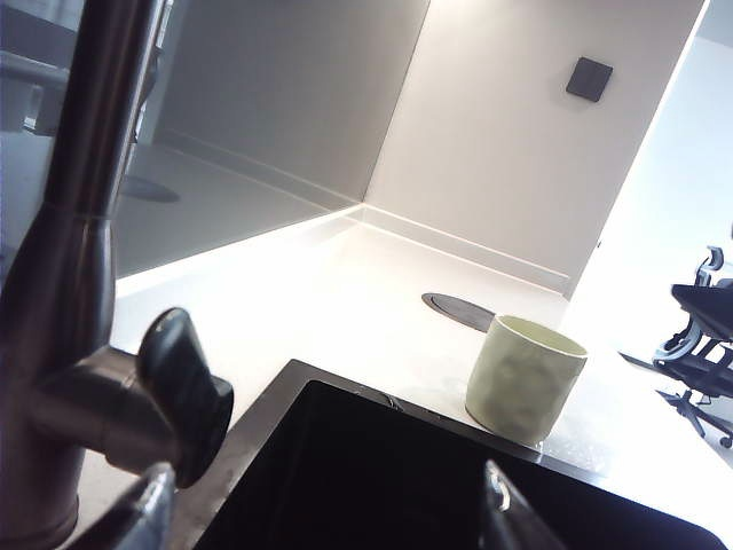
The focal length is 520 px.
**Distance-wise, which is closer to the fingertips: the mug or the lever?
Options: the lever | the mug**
the lever

